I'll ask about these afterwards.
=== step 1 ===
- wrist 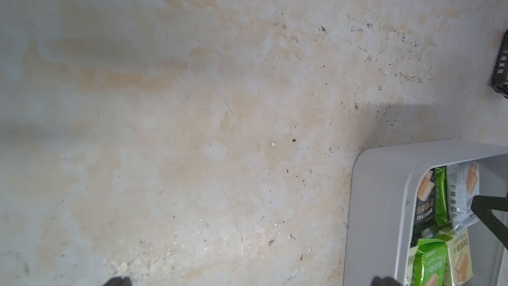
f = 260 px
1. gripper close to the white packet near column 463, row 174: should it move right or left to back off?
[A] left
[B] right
[A]
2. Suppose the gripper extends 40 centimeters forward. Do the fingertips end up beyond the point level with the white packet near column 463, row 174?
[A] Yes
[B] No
[A]
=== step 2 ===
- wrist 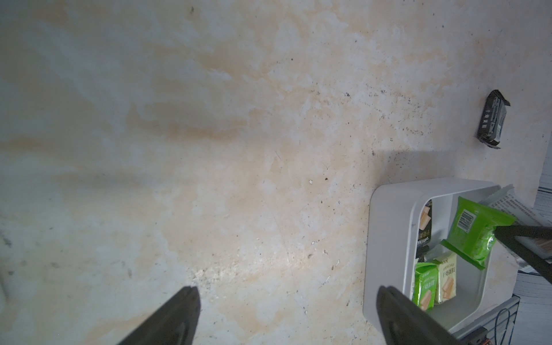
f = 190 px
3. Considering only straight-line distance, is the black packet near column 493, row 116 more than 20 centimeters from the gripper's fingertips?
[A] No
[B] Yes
[B]
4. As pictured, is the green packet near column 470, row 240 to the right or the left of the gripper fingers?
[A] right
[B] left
[A]
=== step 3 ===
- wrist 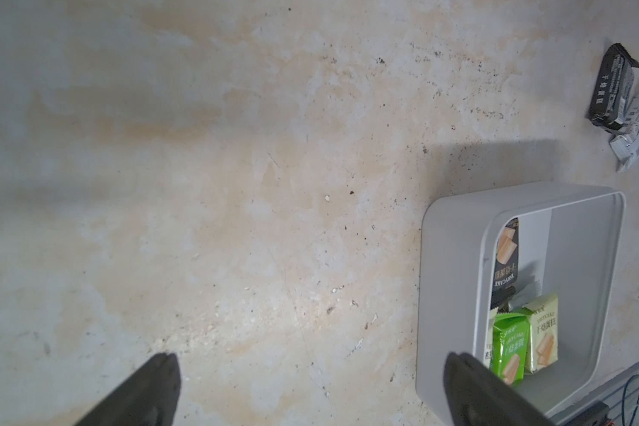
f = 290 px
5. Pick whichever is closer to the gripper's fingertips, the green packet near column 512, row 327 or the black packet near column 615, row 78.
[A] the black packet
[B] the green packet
[B]
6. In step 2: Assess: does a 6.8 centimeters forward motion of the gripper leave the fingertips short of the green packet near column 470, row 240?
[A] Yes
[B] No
[A]
